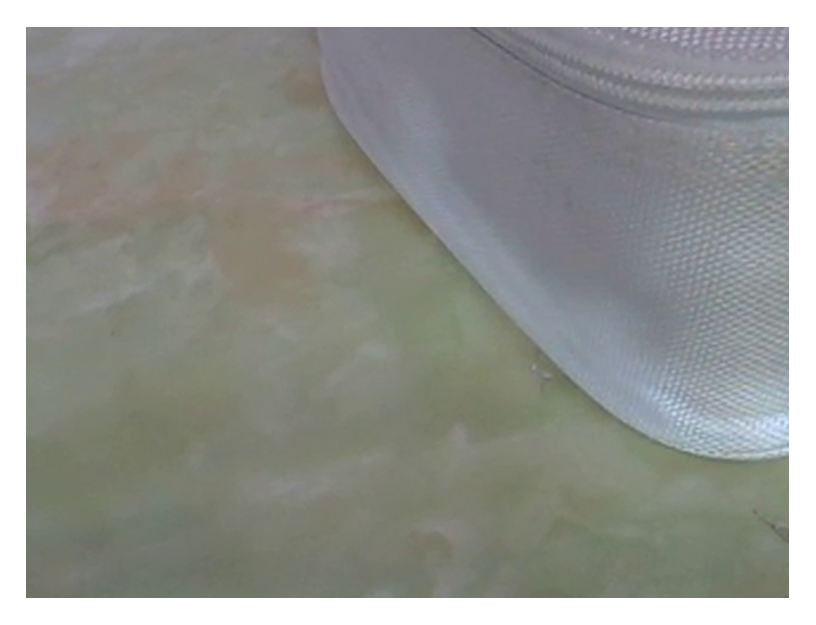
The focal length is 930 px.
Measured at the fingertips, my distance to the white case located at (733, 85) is 8.7 cm.
